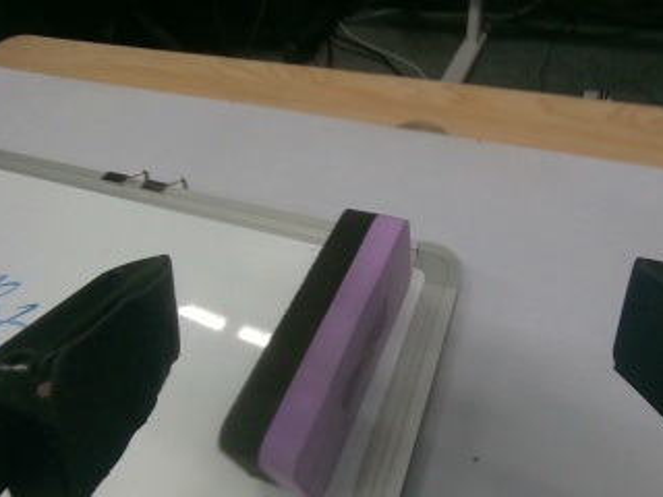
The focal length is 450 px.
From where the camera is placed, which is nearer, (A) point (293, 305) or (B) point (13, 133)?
(A) point (293, 305)

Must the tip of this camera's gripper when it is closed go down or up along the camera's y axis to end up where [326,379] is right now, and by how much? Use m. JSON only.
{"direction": "down", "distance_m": 0.037}

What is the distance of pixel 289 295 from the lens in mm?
231

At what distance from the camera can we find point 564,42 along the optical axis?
4.861ft

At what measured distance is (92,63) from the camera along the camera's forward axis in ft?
1.603

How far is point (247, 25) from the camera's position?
165.7 cm

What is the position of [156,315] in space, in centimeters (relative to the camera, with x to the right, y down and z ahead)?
(-3.0, 1.2, 7.8)

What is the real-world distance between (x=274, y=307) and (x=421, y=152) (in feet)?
0.495

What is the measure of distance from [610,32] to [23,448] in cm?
189.7

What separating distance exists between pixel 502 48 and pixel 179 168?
150.9 cm

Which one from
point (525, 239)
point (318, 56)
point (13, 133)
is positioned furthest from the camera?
point (318, 56)

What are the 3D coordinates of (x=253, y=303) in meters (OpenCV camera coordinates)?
(-0.039, 0.028, 0.231)

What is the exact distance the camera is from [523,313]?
217 millimetres

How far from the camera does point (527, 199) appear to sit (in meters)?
0.264

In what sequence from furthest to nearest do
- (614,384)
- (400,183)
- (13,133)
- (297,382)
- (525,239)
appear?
(13,133), (400,183), (525,239), (614,384), (297,382)

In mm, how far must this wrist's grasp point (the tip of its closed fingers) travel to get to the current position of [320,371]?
53

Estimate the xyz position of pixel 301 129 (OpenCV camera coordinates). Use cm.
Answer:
(-2.2, -8.9, 33.6)

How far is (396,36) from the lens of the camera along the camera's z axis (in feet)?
5.377

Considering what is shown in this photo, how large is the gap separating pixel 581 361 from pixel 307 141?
222mm

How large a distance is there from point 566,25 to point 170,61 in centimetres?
158.1

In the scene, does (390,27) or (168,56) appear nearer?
(168,56)

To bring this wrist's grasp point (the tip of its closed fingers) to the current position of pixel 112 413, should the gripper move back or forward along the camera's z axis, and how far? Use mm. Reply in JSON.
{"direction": "back", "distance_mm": 44}

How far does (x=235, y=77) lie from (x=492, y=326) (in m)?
0.341

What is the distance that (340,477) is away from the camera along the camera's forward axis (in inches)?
6.86

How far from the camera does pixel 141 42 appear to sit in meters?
1.482

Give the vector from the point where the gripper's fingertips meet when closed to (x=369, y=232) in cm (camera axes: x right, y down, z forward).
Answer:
(0.2, -1.3, 7.3)
